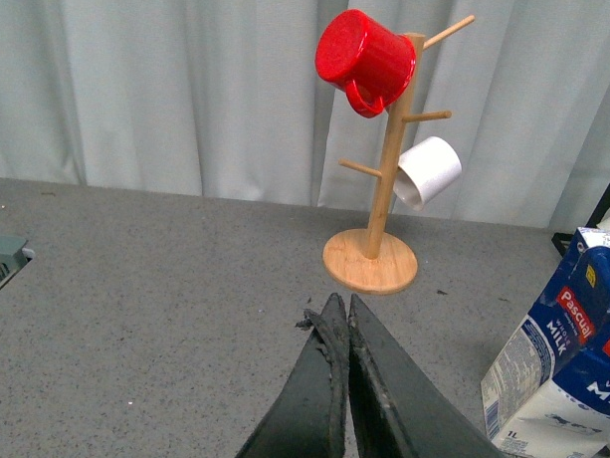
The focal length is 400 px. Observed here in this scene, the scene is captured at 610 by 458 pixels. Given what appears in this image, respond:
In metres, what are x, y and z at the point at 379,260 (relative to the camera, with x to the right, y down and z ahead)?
(0.103, 0.044, 0.551)

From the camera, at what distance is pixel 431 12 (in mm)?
522

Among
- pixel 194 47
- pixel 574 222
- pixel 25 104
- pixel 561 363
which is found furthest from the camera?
pixel 574 222

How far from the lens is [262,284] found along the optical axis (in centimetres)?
51.1

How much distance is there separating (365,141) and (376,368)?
55.8 centimetres

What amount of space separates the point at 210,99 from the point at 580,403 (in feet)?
1.86

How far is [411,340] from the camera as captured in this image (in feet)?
1.49

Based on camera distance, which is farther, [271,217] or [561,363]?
[271,217]

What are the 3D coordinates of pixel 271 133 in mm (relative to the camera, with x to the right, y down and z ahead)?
(-52, -146, 615)

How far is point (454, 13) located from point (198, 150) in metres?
0.42

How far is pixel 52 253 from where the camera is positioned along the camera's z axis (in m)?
0.53

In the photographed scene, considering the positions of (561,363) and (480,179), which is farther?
(480,179)

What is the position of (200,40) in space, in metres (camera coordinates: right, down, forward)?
(-0.148, -0.267, 0.563)

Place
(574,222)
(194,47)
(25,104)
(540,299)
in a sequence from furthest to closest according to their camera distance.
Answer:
1. (574,222)
2. (25,104)
3. (194,47)
4. (540,299)

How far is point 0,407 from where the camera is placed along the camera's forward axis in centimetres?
35.1

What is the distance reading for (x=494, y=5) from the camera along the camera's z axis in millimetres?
493

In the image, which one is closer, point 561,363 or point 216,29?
point 561,363

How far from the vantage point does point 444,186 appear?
0.49m

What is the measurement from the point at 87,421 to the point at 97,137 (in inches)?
18.02

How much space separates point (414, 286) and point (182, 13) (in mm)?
483

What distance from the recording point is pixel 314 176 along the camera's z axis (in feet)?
2.17

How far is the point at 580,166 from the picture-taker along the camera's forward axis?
63.7 cm

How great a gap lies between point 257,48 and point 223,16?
59mm
